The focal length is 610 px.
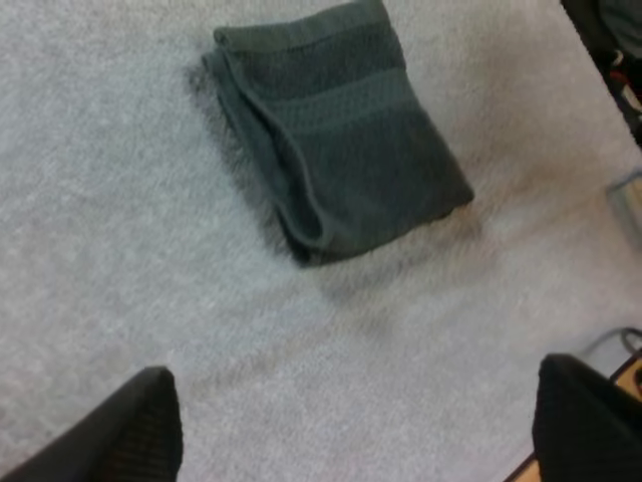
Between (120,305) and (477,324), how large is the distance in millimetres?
237

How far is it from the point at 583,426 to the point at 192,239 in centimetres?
27.5

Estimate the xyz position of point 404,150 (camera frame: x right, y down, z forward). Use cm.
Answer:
(4.7, -6.8, 41.3)

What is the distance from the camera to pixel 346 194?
0.378m

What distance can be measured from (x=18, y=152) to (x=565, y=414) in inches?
11.55

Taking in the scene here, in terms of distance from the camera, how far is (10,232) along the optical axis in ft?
0.945

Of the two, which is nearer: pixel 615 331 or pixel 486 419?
pixel 486 419

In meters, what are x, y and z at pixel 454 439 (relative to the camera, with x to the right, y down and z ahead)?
(0.075, 0.117, 0.382)

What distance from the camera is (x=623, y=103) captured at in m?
1.079

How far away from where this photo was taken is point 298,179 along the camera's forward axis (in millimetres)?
361

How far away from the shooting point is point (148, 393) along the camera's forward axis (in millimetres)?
86

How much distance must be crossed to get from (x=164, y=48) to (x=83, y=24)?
0.045 m

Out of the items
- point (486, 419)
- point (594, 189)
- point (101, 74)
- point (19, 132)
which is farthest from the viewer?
point (594, 189)

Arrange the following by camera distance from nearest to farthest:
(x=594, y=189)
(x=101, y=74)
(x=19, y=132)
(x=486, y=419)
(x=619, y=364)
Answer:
(x=19, y=132) < (x=101, y=74) < (x=486, y=419) < (x=619, y=364) < (x=594, y=189)

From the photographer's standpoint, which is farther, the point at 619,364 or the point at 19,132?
the point at 619,364

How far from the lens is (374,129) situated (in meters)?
0.409

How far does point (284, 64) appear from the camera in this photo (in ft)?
1.253

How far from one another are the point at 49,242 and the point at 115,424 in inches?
9.70

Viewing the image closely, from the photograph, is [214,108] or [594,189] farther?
[594,189]

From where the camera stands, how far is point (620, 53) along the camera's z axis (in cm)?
114.1

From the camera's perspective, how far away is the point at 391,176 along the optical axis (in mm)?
400

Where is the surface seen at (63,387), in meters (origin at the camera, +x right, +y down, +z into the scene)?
(-0.122, 0.061, 0.278)

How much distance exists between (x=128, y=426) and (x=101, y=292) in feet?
0.785
